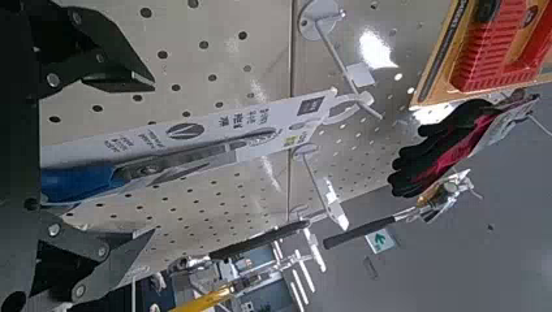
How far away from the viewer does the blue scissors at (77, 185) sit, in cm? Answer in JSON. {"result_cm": 13.4}
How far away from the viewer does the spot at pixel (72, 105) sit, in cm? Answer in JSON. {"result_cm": 19.6}
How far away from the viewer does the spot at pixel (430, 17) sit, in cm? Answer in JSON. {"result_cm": 25.8}
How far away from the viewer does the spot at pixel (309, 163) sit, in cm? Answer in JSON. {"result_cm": 38.6}
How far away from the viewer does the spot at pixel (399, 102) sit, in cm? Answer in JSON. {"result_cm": 35.0}
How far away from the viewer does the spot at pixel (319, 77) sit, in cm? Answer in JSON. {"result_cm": 26.6}
